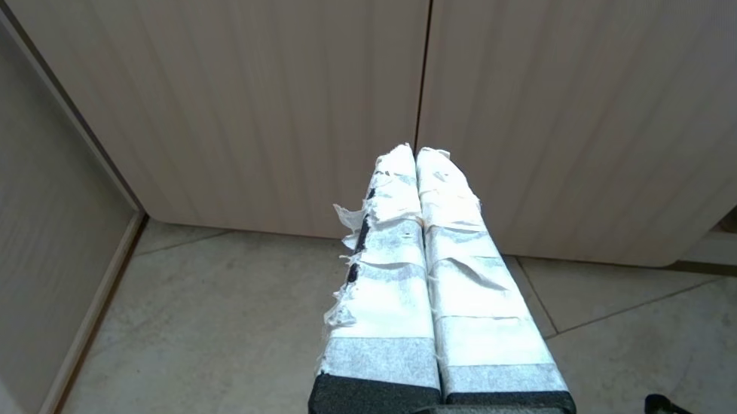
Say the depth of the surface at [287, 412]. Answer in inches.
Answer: 27.6 in or so.
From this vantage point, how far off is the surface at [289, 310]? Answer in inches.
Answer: I'd estimate 31.0 in.
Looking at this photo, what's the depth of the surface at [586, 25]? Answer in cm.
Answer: I'd say 43.1 cm.
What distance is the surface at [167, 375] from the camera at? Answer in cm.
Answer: It's about 72.9 cm away.
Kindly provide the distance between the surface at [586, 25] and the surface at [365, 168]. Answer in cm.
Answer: Close to 31.1 cm.
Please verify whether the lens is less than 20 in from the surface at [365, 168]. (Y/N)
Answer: N
